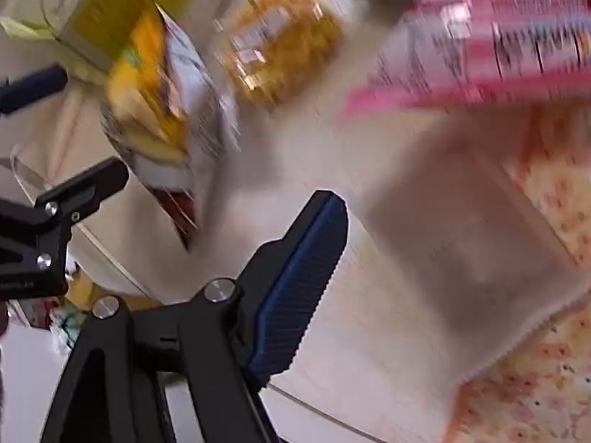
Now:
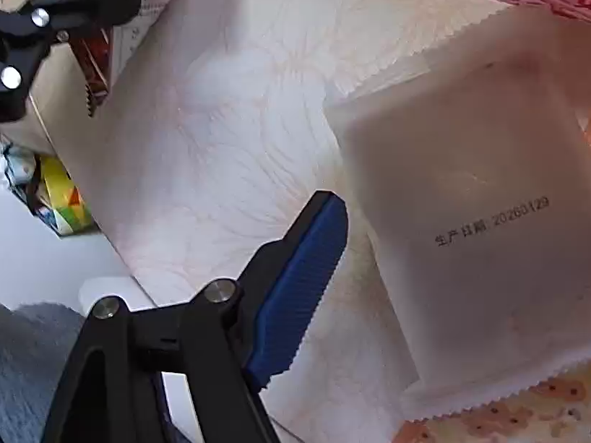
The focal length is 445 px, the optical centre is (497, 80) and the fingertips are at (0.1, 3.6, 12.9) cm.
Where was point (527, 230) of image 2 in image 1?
[481, 242]
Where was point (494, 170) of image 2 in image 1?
[456, 215]
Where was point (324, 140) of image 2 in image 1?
[354, 227]
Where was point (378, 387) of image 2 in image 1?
[429, 384]
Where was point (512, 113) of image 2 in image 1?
[457, 177]
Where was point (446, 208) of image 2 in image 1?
[436, 244]
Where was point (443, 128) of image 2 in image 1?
[421, 196]
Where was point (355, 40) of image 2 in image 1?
[356, 158]
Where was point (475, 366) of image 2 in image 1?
[480, 339]
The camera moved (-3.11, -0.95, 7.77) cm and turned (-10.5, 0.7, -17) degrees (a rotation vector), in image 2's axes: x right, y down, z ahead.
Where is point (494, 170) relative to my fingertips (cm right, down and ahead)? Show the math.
Match in image 1: (456, 215)
Lens distortion: small
Corrected for the turn = (456, 215) rotated by (10.5, -0.7, 17) degrees = (427, 113)
Parallax in x = 427 − 494 = -67 px
Pixels from centre = 427 − 497 = -70 px
Depth = (focal length × move right − pixels from centre × move ahead) ÷ parallax = (445 × (-3.11) − (-70) × 7.77) ÷ (-67) = (-1383.95 − (-543.9)) ÷ (-67) = -840.05 ÷ (-67) = 12.5 cm
Right of the camera = (x − centre x) × depth ÷ focal length = (494 − 497) × 12.5 ÷ 445 = -0.1 cm
Down from the camera = (y − centre y) × depth ÷ focal length = (170 − 80) × 12.5 ÷ 445 = 2.5 cm
Offset = (right, down, depth) − fingertips = (-0.1, 2.5, 12.5) − (0.1, 3.6, 12.9) = (-0.2, -1.1, -0.4) cm
Would closing now pinch that exact spot? maybe
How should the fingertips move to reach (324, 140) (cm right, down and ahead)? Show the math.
Match in image 1: (354, 227)
Lens distortion: too large to triangulate
Depth by eye ≈ 15.1 cm
Right of the camera ≈ -6.2 cm
Down from the camera ≈ 2.2 cm
Offset = (right, down, depth) − fingertips = (-6.2, 2.2, 15.1) − (0.1, 3.6, 12.9) = (-6.3, -1.4, 2.2) cm
Would closing now pinch that exact spot? no
